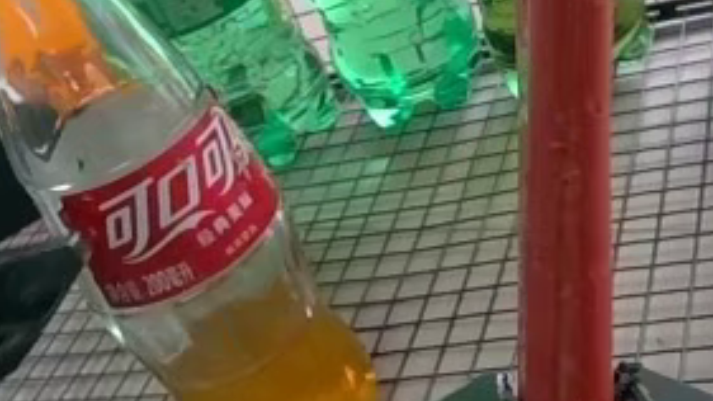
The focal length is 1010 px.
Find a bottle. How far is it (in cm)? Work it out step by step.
Position in the image: (138, 166)
Endpoints: (39, 202), (212, 100)
Size in pixels = sqrt((212 - 39)^2 + (202 - 100)^2) = 201 px
Real size ≈ 4.7 cm
Depth = focal length * real size / size in pixels = 1010 * 4.7 / 201 = 23.6 cm
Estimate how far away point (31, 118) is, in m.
0.228
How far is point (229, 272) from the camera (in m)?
0.251
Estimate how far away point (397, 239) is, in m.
0.359
